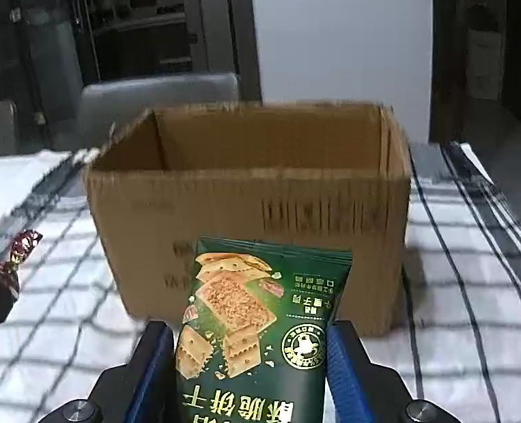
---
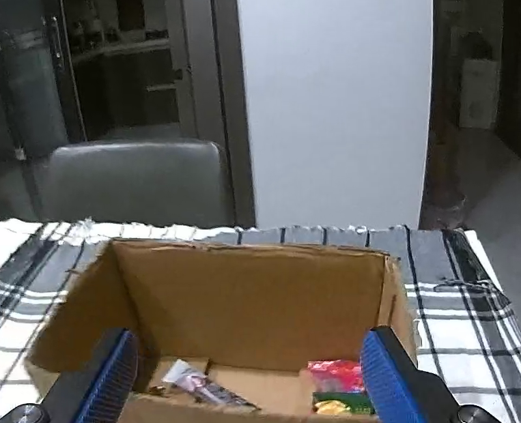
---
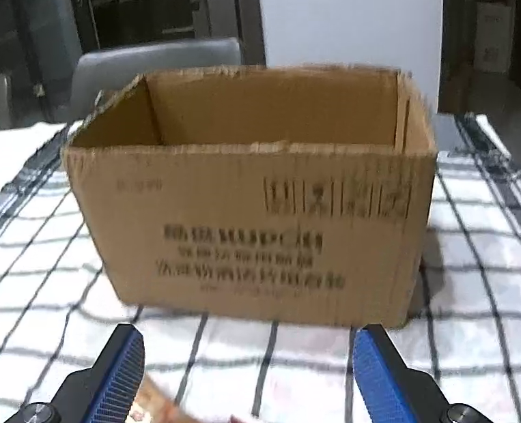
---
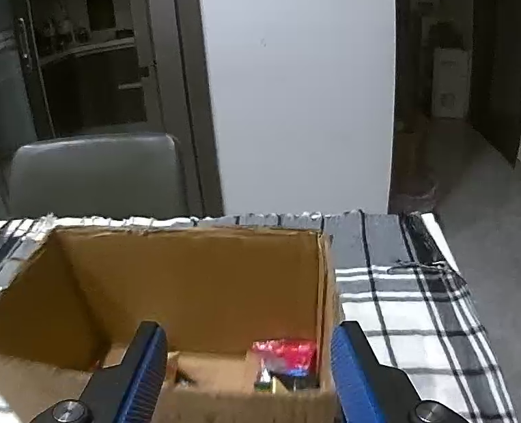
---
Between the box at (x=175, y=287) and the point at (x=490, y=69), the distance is 3132 mm.
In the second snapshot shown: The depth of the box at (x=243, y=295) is 343 mm.
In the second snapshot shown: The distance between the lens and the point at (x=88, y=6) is 3332 mm.
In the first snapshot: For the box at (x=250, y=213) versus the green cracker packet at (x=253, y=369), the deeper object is the box.
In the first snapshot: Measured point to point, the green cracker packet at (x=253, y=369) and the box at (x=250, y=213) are 174 mm apart.
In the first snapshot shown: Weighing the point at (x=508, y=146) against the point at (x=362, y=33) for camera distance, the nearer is the point at (x=362, y=33).
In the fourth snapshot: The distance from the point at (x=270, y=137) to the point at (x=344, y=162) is 266 mm.
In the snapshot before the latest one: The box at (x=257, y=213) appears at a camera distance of 250 mm.
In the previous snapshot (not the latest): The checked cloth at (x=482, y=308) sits 301 mm from the camera.
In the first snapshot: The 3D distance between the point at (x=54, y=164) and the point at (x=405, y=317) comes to 677 mm.
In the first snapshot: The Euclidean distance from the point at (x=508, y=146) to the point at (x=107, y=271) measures 2658 mm.
